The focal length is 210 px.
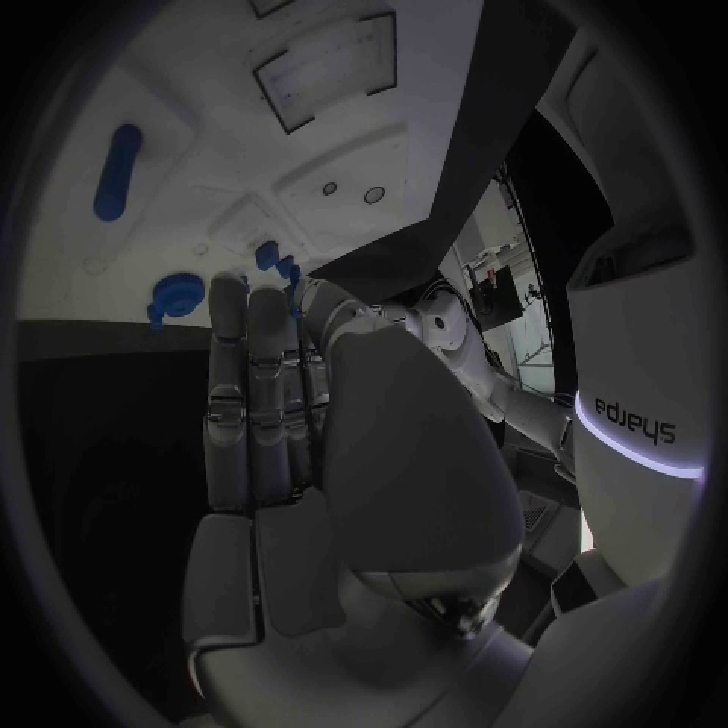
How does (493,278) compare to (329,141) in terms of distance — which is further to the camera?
(493,278)

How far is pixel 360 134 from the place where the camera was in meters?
0.111

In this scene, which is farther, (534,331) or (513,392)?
(534,331)

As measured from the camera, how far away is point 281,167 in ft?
0.385

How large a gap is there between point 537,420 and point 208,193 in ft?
2.078

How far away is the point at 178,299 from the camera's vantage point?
0.164m

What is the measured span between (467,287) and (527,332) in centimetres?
199.3

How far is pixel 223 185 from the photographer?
10.6 cm

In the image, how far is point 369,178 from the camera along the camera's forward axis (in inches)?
6.15

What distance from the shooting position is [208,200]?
109mm

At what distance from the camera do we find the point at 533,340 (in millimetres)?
2553

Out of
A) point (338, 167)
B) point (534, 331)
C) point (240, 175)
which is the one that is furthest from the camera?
point (534, 331)

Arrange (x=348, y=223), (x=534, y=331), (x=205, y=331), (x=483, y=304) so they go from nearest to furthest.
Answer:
(x=348, y=223) → (x=205, y=331) → (x=483, y=304) → (x=534, y=331)

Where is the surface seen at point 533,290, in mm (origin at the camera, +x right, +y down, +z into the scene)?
(2571, -855, 2278)

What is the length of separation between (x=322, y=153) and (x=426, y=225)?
0.226 metres

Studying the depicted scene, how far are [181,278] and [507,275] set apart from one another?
183.9cm

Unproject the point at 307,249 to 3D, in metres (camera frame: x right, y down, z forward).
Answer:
(-0.062, -0.112, 0.232)

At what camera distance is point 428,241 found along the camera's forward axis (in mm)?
357

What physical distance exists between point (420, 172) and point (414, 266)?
31.4cm

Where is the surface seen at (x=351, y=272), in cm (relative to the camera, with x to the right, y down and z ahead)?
(-1.3, -13.7, 37.0)

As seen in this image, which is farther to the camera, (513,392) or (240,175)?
(513,392)

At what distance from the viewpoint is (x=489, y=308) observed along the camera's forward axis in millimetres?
1490

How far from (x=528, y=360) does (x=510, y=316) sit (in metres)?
2.160
